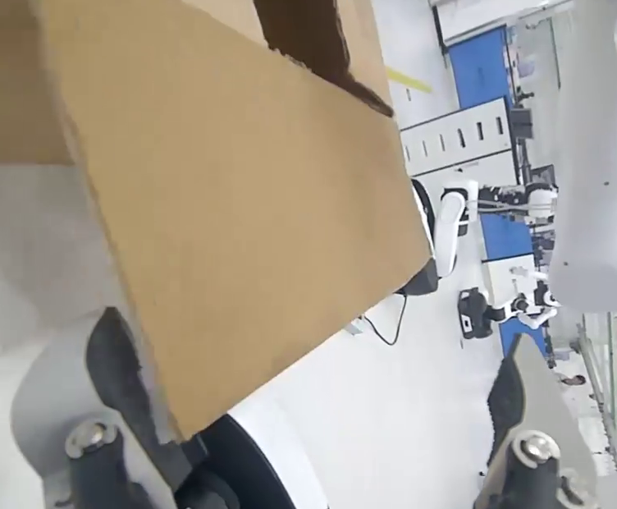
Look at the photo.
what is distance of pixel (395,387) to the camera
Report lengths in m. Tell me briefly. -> 2.37 meters or so.
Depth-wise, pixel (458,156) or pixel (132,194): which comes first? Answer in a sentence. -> The nearer one is pixel (132,194).
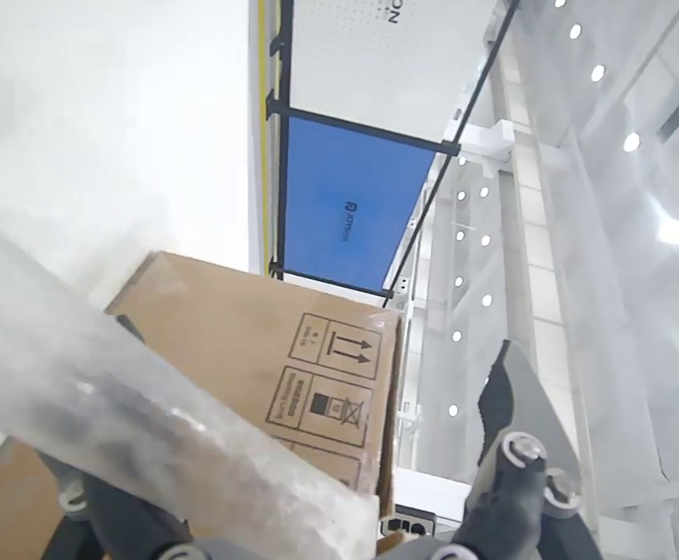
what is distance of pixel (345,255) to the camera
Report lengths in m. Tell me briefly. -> 2.82 meters or so.
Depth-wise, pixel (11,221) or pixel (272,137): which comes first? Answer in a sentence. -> The nearer one is pixel (11,221).
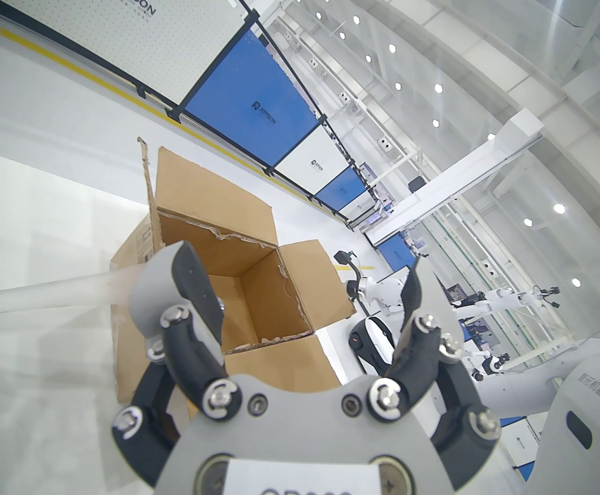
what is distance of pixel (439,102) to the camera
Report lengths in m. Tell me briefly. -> 5.15 meters or so.
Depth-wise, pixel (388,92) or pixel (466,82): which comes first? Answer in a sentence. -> The nearer one is pixel (466,82).
